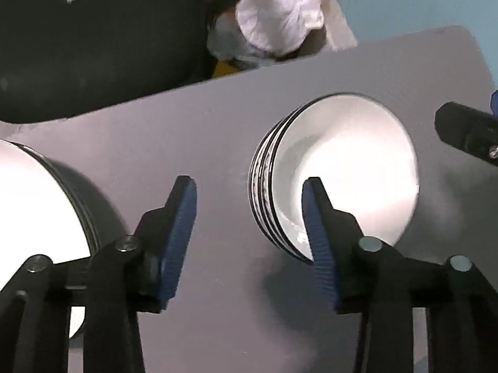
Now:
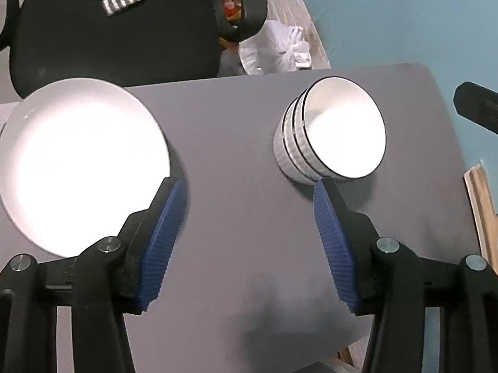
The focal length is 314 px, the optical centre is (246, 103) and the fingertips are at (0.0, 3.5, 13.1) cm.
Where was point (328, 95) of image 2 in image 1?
[329, 117]
